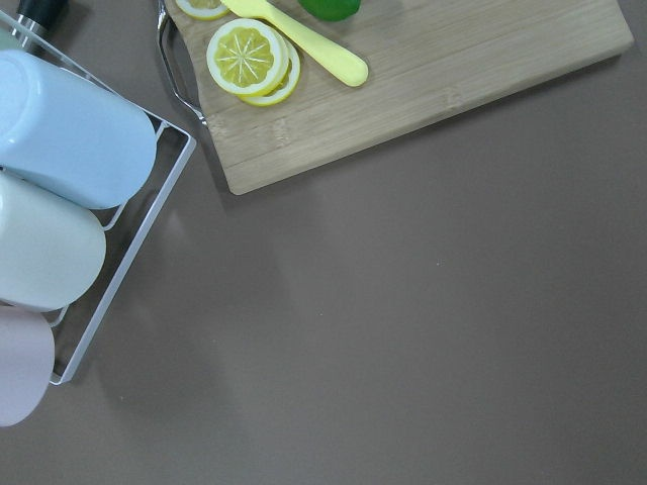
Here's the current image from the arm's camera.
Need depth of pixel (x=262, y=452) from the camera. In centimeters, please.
36.6 cm
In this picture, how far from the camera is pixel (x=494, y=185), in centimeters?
36.5 cm
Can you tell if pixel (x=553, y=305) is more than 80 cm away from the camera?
no
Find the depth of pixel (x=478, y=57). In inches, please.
14.1 in
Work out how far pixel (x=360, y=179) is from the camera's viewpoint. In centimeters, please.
37.2 cm
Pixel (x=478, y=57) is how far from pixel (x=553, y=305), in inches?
7.8 in
